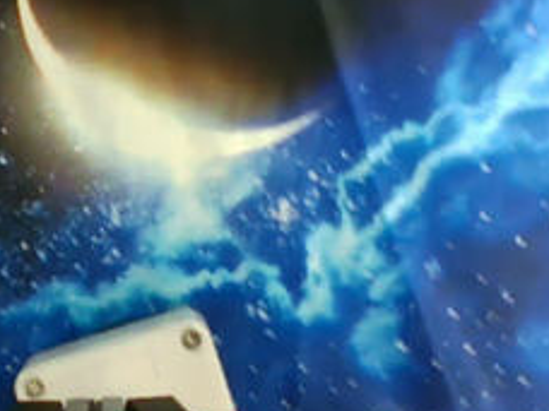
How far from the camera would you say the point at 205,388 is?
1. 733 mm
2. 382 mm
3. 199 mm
2. 382 mm
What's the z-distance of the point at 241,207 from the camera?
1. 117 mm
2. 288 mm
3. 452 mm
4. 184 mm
3. 452 mm
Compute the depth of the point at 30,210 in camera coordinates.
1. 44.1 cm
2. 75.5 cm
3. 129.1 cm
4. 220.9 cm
1. 44.1 cm
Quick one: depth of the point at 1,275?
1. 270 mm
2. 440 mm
2. 440 mm
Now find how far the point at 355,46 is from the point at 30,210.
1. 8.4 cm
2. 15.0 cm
2. 15.0 cm
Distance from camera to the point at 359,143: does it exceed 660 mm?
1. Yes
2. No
2. No
